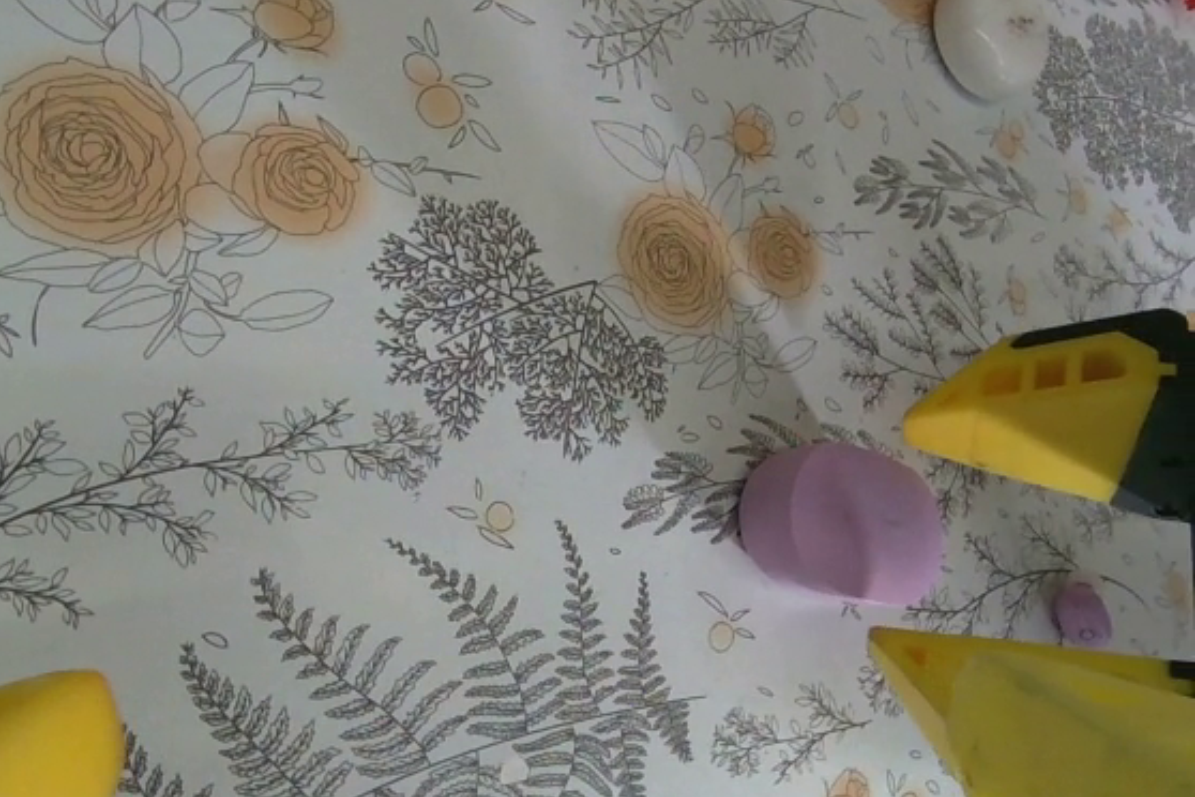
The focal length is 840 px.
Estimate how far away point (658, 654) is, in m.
0.214
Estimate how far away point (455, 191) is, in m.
0.207
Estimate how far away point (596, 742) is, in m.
0.202
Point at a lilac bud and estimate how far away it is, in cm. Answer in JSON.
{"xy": [1082, 615], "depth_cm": 28.5}
